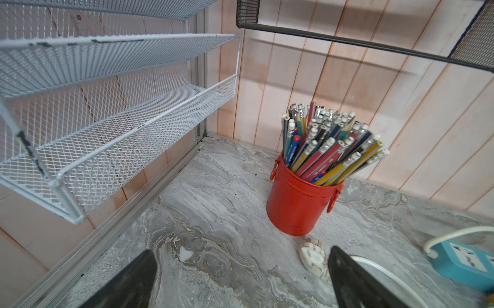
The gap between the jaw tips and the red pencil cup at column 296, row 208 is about 18 centimetres.
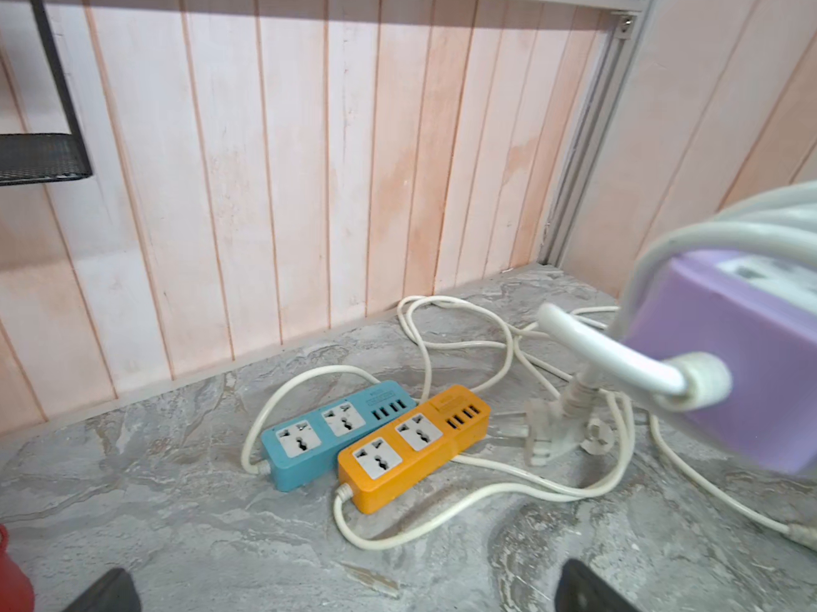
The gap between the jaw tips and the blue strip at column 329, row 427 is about 31 centimetres.
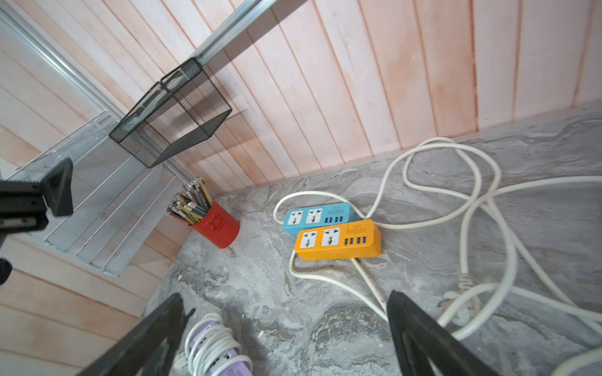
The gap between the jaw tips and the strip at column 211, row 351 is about 34 centimetres.
